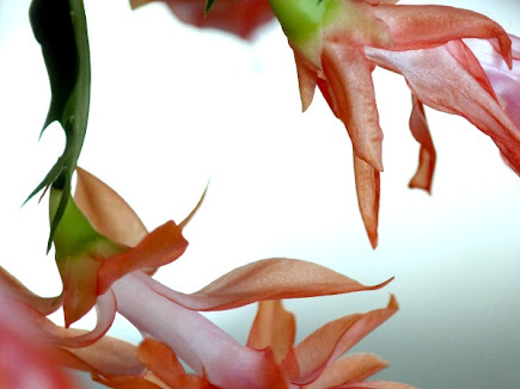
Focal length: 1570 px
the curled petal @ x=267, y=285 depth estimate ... 18.2 cm
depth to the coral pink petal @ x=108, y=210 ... 20.6 cm
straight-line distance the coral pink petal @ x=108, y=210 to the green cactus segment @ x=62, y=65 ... 2.1 cm
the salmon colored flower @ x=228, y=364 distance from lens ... 18.5 cm
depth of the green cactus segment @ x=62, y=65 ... 19.5 cm
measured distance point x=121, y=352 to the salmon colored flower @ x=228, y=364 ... 1.4 cm
